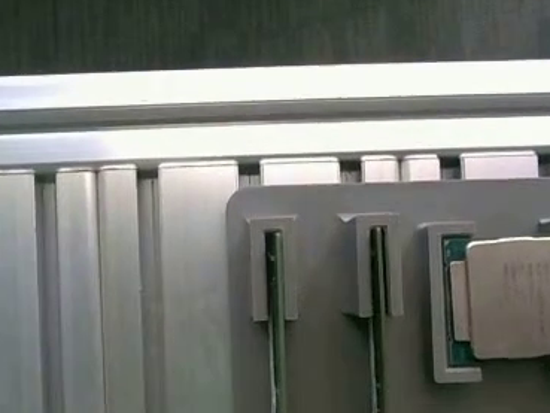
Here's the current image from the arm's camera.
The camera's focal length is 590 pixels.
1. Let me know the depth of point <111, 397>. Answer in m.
around 0.22 meters
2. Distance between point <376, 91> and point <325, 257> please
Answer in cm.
around 7 centimeters
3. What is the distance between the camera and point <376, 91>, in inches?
around 9 inches
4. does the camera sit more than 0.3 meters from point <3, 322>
no
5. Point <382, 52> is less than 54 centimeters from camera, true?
no
